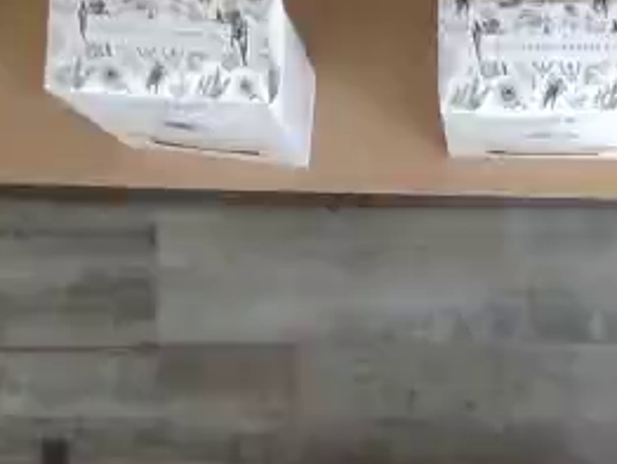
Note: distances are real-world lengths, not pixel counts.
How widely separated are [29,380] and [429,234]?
0.30 m

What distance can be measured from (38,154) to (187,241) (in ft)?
0.39

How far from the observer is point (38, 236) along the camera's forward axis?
1.04 metres

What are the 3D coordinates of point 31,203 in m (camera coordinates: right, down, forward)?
(-0.195, -0.018, 1.043)

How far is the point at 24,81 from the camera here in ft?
3.22

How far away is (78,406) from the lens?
102.4cm

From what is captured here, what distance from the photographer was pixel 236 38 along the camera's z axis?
773 millimetres

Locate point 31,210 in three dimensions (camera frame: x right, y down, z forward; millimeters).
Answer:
(-195, -13, 1043)

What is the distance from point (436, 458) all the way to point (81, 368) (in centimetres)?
26.1

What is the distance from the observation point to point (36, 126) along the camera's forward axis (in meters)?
0.98

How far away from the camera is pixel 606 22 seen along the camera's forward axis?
78.4cm

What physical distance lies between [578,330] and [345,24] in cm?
26.3

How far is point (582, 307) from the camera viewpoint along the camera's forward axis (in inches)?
38.77

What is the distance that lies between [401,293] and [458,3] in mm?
267

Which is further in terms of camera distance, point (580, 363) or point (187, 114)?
point (580, 363)

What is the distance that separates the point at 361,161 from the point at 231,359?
176 mm

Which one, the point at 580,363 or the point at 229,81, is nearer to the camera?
the point at 229,81

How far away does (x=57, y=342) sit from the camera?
40.59 inches

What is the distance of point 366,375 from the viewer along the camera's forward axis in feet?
3.28

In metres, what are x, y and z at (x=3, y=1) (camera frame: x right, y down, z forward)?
(-0.199, -0.150, 0.990)
